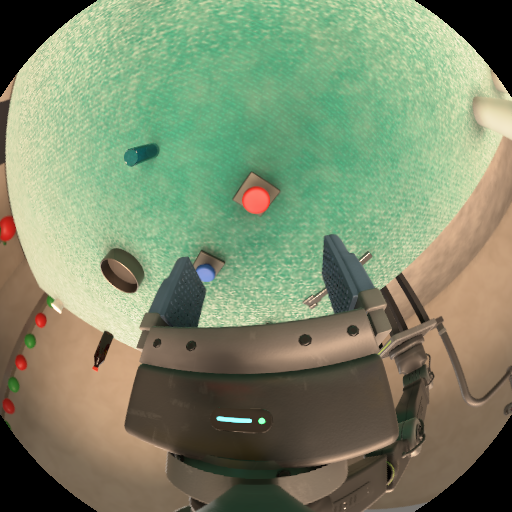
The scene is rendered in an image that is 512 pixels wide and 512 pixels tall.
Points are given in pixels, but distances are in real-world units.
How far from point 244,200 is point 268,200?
0.099 ft

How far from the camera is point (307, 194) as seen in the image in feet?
0.826

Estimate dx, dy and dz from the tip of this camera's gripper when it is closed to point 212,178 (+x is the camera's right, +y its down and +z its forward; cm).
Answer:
(-6.4, -11.8, 10.7)

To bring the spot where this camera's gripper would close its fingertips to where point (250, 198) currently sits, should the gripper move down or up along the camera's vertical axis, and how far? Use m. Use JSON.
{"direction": "up", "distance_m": 0.080}

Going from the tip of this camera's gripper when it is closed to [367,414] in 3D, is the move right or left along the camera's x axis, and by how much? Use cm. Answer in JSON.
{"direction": "right", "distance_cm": 3.0}

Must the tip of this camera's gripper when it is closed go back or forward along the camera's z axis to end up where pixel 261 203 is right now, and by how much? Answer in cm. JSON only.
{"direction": "forward", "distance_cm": 9.3}

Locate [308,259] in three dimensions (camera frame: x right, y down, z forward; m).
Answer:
(0.098, 0.007, 0.330)

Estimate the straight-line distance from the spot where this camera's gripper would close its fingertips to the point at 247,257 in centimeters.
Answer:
19.8

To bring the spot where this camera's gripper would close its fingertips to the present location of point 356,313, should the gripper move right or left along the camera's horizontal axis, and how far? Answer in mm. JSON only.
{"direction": "right", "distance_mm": 37}

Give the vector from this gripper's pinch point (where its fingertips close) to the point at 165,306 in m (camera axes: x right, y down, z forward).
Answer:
(-0.052, 0.021, -0.041)

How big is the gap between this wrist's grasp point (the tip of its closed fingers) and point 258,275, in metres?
0.228

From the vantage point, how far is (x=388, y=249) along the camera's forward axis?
1.023ft

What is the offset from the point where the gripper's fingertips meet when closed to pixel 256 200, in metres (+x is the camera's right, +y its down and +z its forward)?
(-0.001, -0.077, 0.090)

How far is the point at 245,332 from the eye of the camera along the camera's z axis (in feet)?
0.209

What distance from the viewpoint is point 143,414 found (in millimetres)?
38

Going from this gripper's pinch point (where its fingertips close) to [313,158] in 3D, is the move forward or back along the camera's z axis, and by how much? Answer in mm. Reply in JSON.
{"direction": "forward", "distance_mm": 86}

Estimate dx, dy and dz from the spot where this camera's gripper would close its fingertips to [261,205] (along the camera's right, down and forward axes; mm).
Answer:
(6, -72, 94)

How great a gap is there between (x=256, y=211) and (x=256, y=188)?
3.1 cm

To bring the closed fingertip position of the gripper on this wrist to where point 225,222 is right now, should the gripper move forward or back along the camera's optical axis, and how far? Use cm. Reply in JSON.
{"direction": "forward", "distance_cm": 15.3}

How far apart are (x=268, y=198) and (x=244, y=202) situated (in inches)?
1.21
